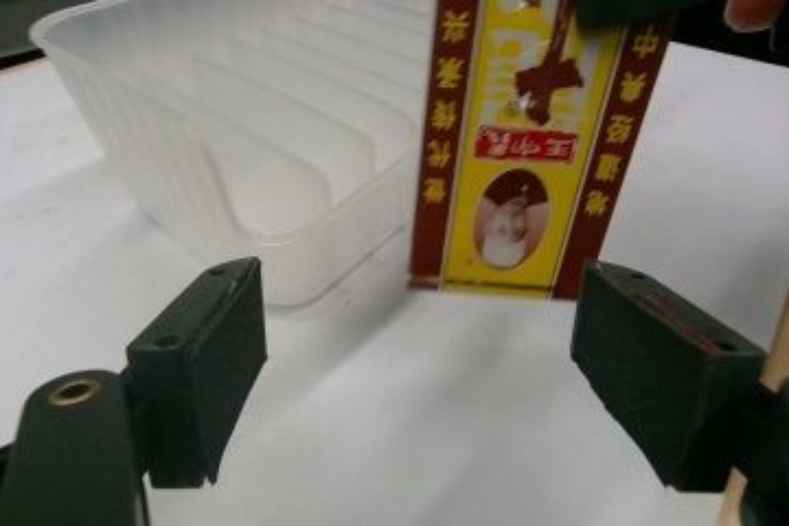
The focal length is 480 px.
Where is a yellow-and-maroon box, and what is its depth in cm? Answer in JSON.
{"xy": [540, 86], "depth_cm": 12.6}
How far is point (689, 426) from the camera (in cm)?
7.0
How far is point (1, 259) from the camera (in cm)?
22.7
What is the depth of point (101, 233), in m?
0.240
